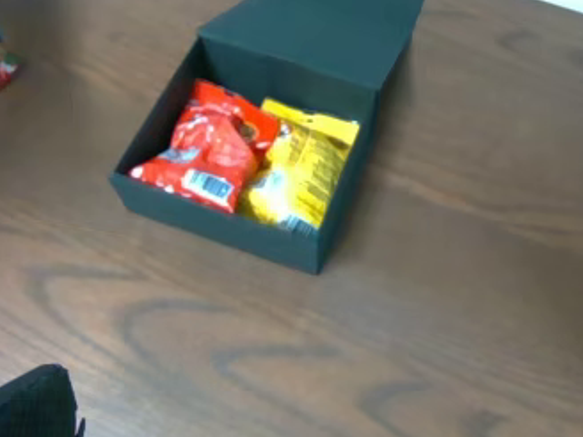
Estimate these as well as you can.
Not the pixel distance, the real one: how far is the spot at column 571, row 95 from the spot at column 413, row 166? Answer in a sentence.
Going straight from the spot at column 571, row 95 to the spot at column 413, row 166 covers 22.6 cm.
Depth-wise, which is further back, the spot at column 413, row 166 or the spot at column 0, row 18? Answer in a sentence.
In this photo, of the spot at column 413, row 166 and the spot at column 0, row 18, the more distant one is the spot at column 0, row 18.
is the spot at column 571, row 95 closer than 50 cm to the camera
no
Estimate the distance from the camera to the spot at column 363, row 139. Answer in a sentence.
In camera coordinates, the spot at column 363, row 139 has a depth of 57.2 cm.
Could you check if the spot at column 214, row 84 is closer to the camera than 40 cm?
no
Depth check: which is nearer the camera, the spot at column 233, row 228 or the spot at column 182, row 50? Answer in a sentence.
Looking at the spot at column 233, row 228 and the spot at column 182, row 50, the camera sits closer to the spot at column 233, row 228.
